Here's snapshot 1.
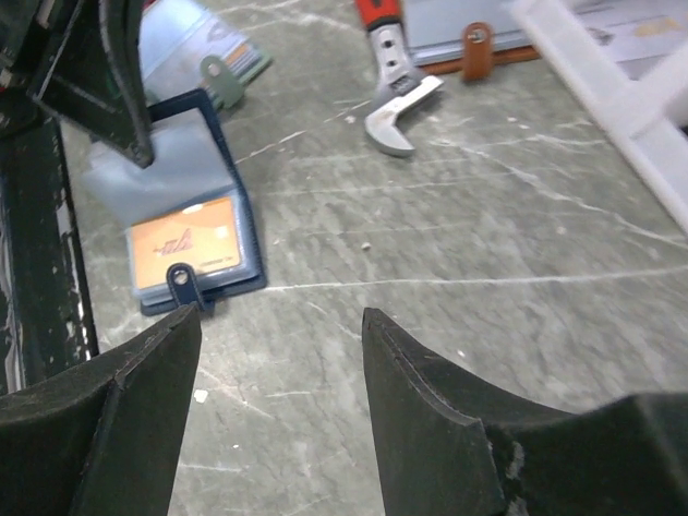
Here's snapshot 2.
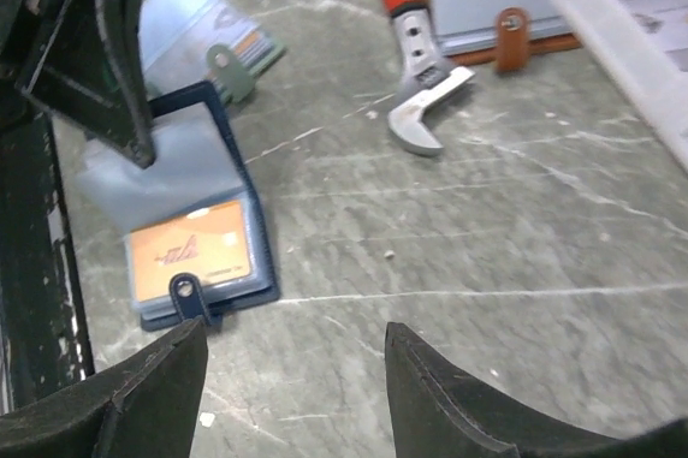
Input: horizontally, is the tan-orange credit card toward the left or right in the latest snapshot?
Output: Left.
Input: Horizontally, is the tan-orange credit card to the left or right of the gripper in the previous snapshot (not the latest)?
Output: Left.
